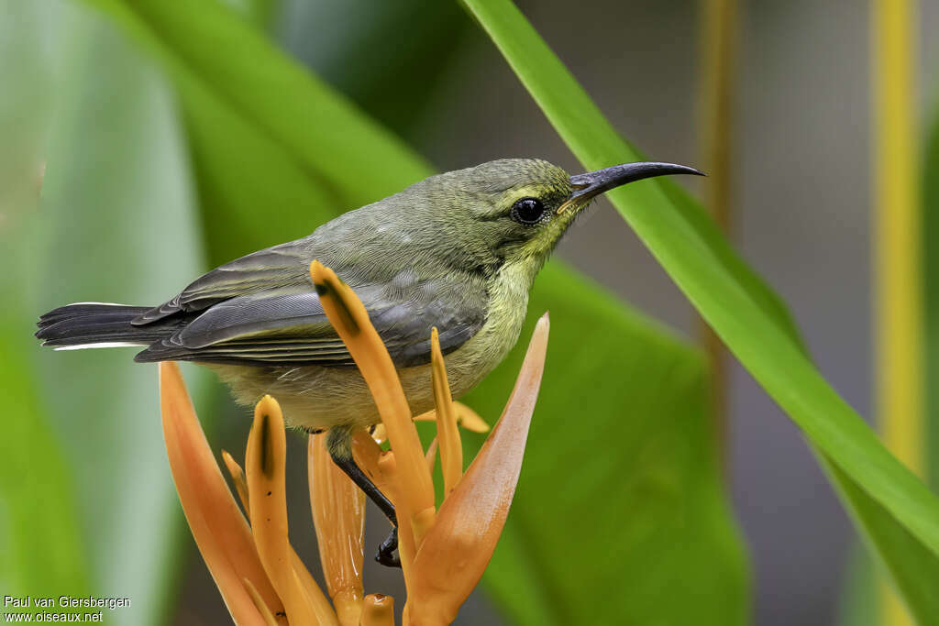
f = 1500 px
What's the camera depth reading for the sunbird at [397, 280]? 0.25 meters
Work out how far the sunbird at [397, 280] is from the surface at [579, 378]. 0.08 meters
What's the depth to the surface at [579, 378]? 0.32 meters
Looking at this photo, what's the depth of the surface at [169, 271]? 0.34 meters
